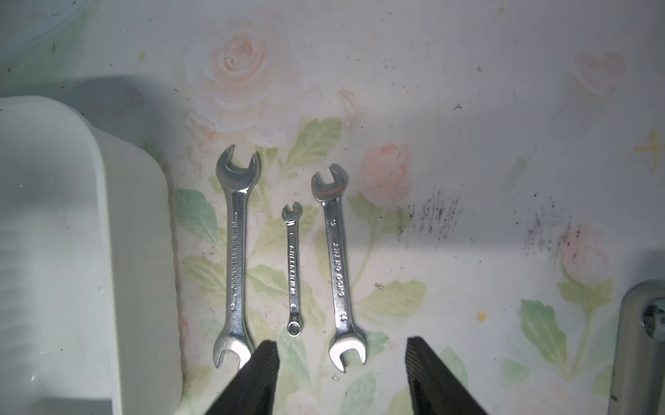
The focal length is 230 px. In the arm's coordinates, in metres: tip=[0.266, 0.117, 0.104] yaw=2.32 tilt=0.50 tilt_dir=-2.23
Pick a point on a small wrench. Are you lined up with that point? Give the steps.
Small wrench: at (294, 327)
Spot straight below the gripper: (345, 283)
Offset right in the picture ~ -0.041 m
Offset up in the picture ~ -0.034 m
Picture right, in the arm's axes = (cos(yaw), sin(yaw)) = (cos(2.32), sin(2.32)) = (-0.681, 0.732)
Picture up, in the arm's axes = (-sin(yaw), cos(yaw)) = (-0.732, -0.681)
Move = offset right * picture right + offset up * picture up = -0.041 * (-0.681, 0.732) + (-0.034) * (-0.732, -0.681) = (0.053, -0.007) m
Goal = tip + move = (0.266, 0.117) + (0.053, -0.007) = (0.319, 0.110) m
Length of the move = sqrt(0.053**2 + (-0.007)**2) = 0.053 m
Lined up (within 0.02 m)? 0.053 >= 0.02, so no
